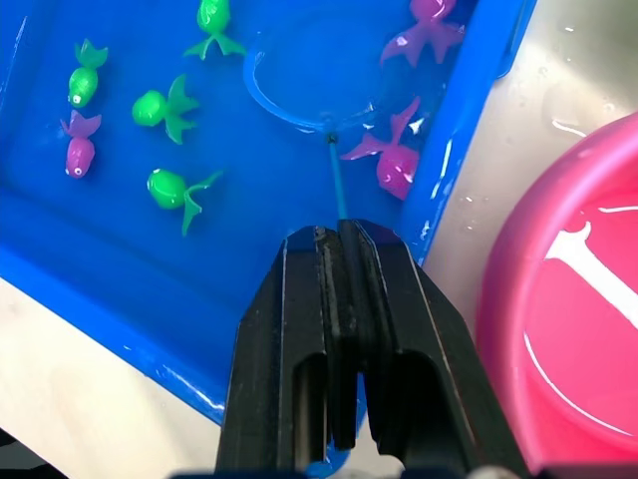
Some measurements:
[request] Can you tell if pixel column 5, row 138 is more than 12 cm away from the camera? (yes/no)
[reply] yes
[request] From the camera, how far is pixel column 571, row 39? Report lengths in cm.
[reply] 15.5 cm
[request] Please report the distance between the lens and pixel column 357, row 58. Report lengths in cm.
[reply] 16.6 cm
[request] Which of these two is further from the camera: pixel column 448, row 137, pixel column 122, row 396?
[reply] pixel column 122, row 396
[request] Distance between pixel column 5, row 138 and pixel column 448, row 137 please
Report lengths in cm.
[reply] 24.8 cm
[request] distance camera pixel column 536, row 376
Report lengths in cm.
[reply] 14.4 cm
